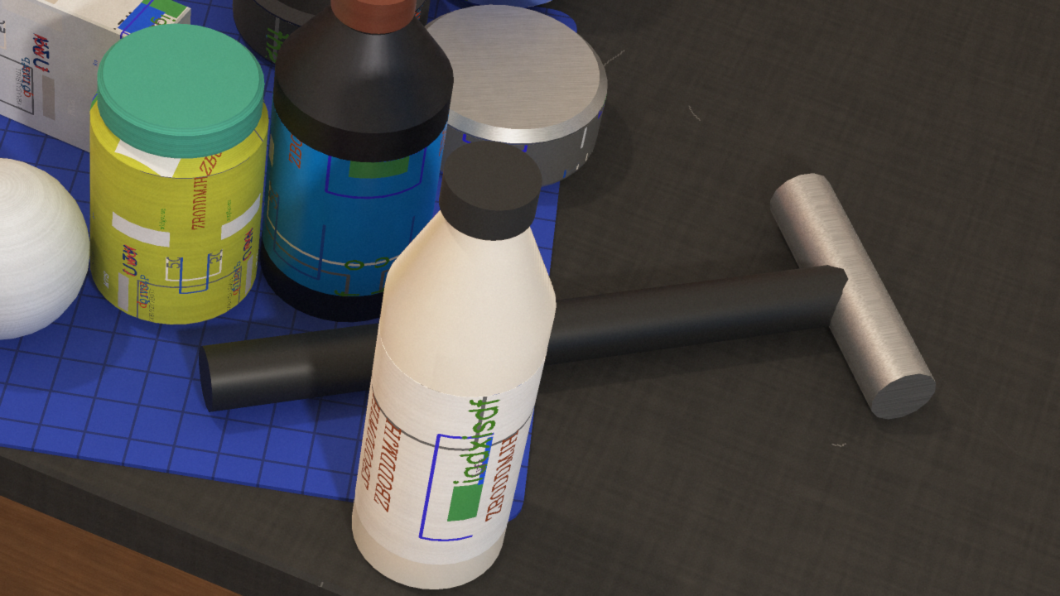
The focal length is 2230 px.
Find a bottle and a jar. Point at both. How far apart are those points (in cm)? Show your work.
Bottle: pixel (351, 154), depth: about 79.6 cm
Jar: pixel (176, 173), depth: about 78.3 cm
Offset in the image plane: about 6.1 cm
Depth offset = 79.6 - 78.3 = 1.3 cm
Straight-line distance = sqrt(offset in the image plane^2 + depth offset^2) = sqrt(6.1^2 + 1.3^2) = 6.2 cm
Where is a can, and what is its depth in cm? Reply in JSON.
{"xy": [522, 85], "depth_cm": 91.6}
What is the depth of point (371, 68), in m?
0.783
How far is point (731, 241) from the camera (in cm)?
92.5
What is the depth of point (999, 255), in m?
0.943
